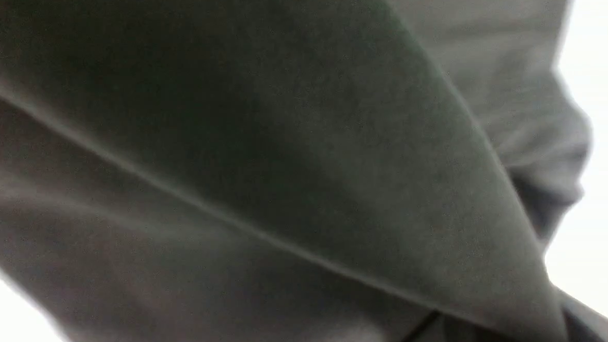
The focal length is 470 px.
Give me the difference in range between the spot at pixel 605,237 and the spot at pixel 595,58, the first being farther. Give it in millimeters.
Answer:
by 43 mm
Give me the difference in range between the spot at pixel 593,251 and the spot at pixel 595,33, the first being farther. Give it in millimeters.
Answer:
by 50 mm
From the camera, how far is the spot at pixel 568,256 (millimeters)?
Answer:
The spot at pixel 568,256 sits about 245 mm away.
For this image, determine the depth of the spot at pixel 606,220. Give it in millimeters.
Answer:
Estimated at 244 mm.
